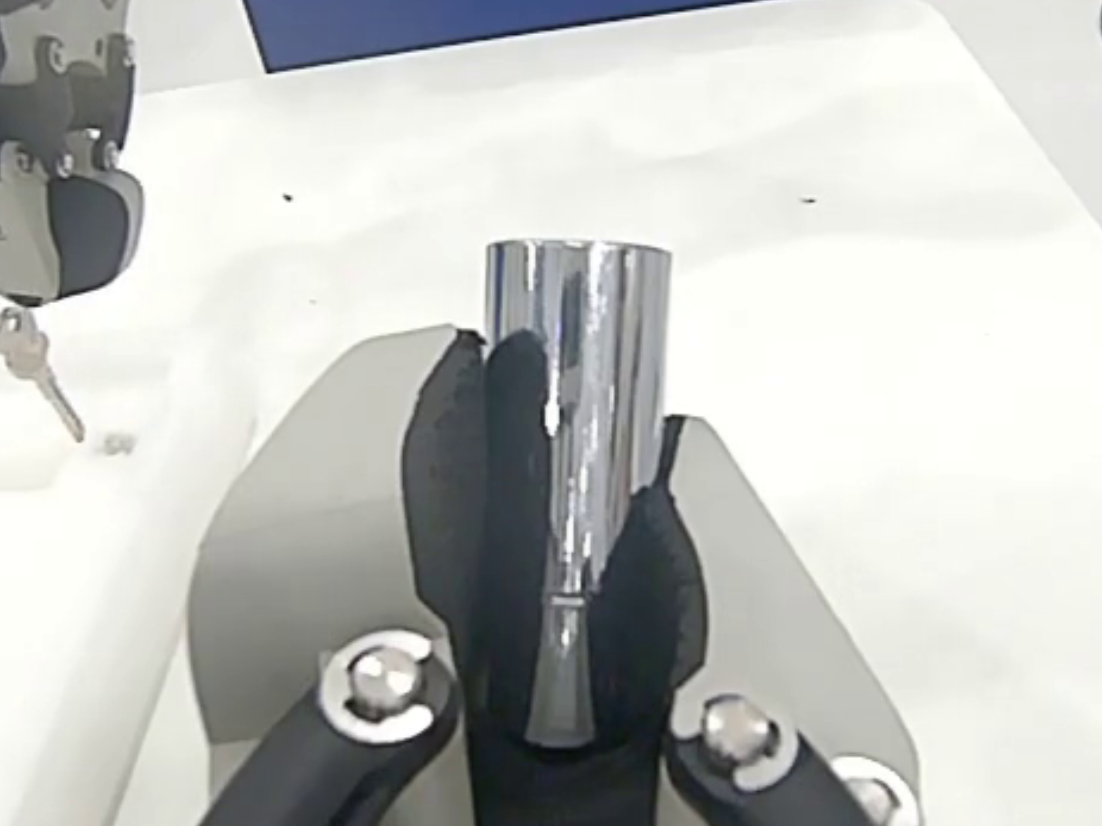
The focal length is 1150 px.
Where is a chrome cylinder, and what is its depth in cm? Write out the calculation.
Location: (574, 315)
Opposite edges: (578, 243), (578, 746)
Apparent size = 746 − 243 = 503 px
Physical size ≈ 5.0 cm
Depth = focal length × physical size / apparent size = 1150 × 5.0 / 503 = 11.4 cm
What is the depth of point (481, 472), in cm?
11.8
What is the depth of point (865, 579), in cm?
36.2
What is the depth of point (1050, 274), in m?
0.456
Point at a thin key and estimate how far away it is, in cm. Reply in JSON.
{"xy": [24, 348], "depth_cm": 35.3}
